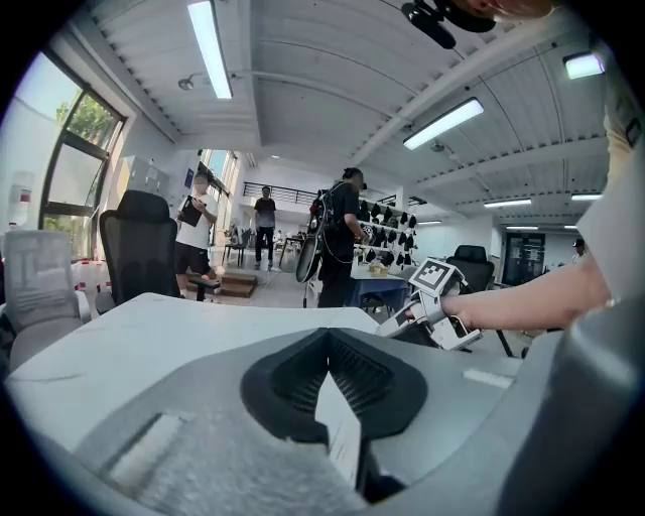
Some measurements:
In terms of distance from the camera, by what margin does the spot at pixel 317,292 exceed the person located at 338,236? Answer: Something like 1.23 m.
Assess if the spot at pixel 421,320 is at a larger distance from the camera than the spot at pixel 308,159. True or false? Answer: False.
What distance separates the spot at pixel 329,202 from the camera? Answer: Roughly 1.32 m.
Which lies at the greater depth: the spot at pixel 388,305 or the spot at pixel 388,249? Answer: The spot at pixel 388,249 sits farther back.
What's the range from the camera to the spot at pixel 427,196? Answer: Close to 3.65 m.
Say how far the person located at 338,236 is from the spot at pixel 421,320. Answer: Looks like 1.11 m.
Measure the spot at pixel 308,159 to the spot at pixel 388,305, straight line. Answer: My estimate is 3.05 m.
